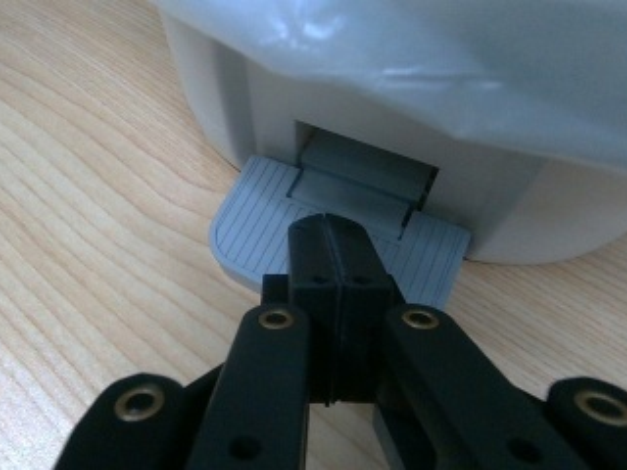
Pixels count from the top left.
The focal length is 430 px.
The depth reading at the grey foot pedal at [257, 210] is 0.124 m.
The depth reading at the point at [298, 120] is 0.116 m.
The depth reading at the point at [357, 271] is 0.079 m.
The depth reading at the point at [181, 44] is 0.111 m.
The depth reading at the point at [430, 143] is 0.101 m.
